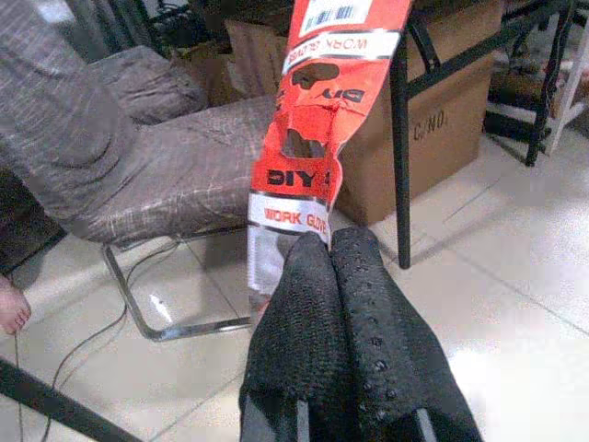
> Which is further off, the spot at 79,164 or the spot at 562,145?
spot at 562,145
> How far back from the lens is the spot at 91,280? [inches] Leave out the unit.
42.2
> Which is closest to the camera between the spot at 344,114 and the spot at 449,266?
spot at 344,114
